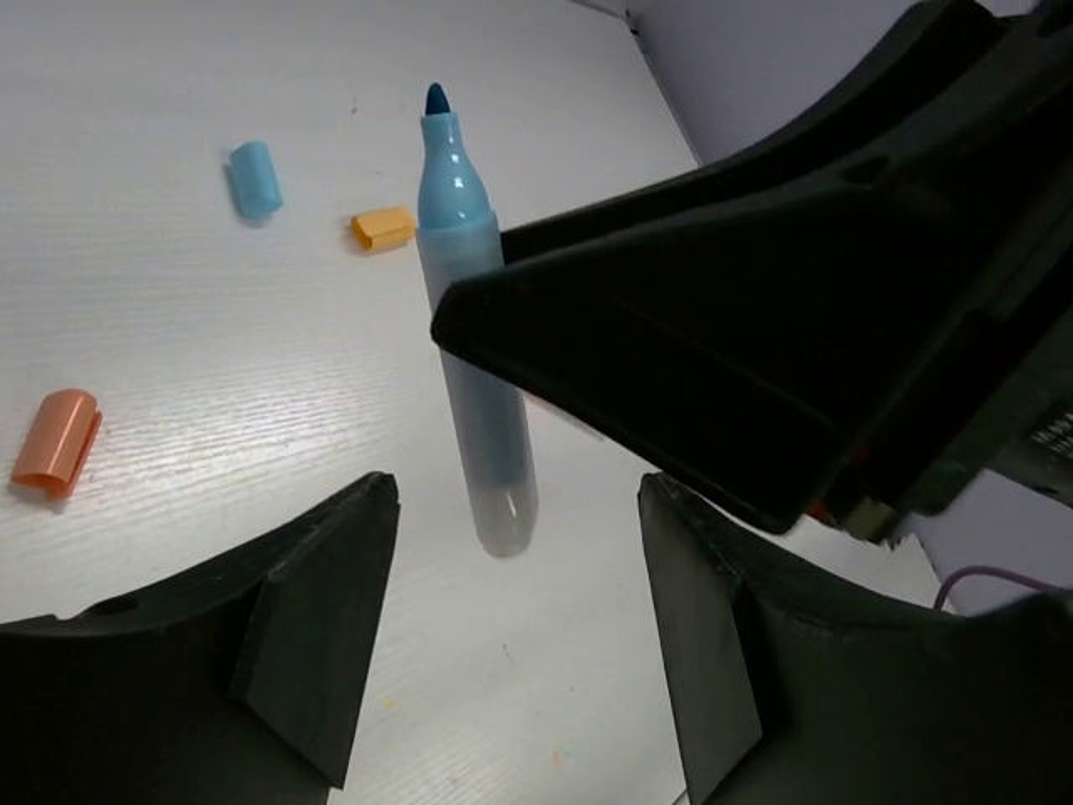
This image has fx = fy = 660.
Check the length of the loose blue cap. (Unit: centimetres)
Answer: 4.6
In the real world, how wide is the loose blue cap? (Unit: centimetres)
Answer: 2.7
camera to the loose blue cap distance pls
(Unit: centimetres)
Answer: 37.0
